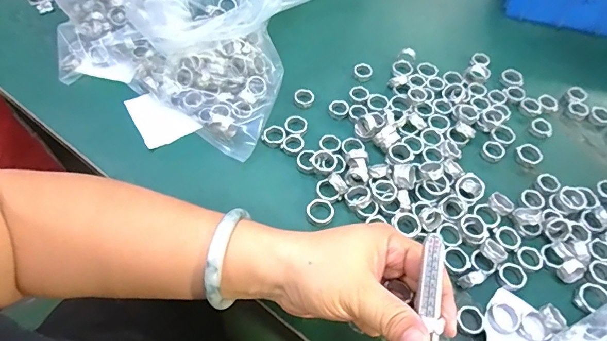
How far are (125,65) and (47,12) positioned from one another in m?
0.140

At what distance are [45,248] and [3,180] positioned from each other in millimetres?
56

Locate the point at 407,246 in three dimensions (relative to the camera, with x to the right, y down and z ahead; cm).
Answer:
(6.5, 4.8, 24.9)

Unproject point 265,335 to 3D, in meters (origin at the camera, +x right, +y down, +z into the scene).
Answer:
(-0.088, 0.376, 0.909)

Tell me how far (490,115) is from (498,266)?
162mm

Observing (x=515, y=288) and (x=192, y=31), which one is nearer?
(x=515, y=288)

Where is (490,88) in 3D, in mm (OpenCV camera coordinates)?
(205, -90, 438)

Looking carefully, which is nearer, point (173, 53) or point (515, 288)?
point (515, 288)

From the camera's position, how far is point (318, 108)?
1.363 ft

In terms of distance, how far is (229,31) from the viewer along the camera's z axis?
0.367 metres

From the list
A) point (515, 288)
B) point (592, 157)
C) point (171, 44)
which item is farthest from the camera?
point (592, 157)

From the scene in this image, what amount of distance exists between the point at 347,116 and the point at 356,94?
0.035 metres

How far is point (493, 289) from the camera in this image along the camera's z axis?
31.7cm

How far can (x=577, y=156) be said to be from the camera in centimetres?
39.5

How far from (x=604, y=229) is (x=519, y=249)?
0.081 meters

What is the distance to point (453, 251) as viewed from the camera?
0.330 meters

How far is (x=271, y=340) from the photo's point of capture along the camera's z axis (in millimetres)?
911

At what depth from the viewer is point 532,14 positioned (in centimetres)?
50.1

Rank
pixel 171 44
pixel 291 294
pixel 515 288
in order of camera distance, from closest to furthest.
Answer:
pixel 291 294, pixel 515 288, pixel 171 44

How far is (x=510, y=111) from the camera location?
1.367ft

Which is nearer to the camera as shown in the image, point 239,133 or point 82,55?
point 239,133

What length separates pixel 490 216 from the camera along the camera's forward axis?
353 mm
